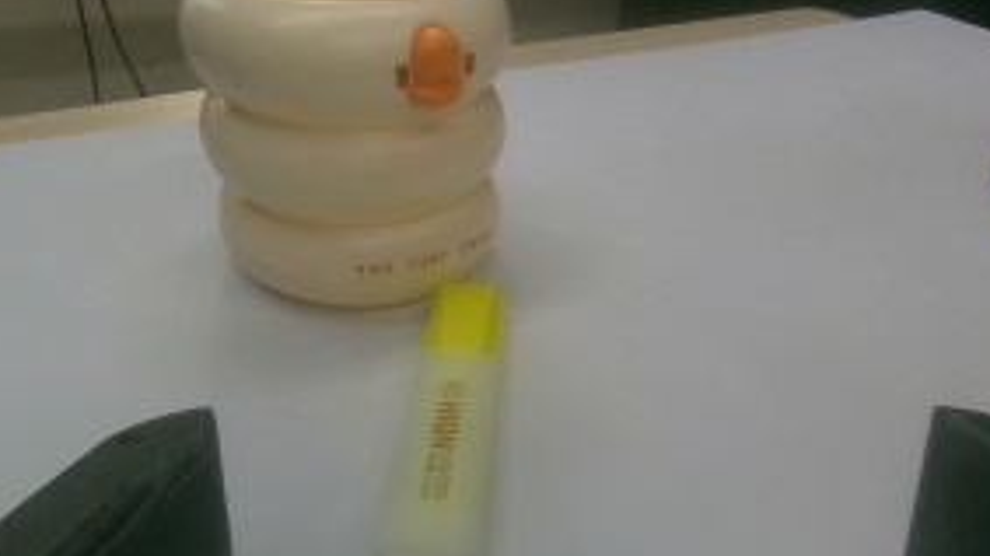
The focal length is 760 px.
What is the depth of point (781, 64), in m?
0.491
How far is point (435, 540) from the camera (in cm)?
18.3
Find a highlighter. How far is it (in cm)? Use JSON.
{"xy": [432, 522], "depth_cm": 18.4}
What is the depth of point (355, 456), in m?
0.217
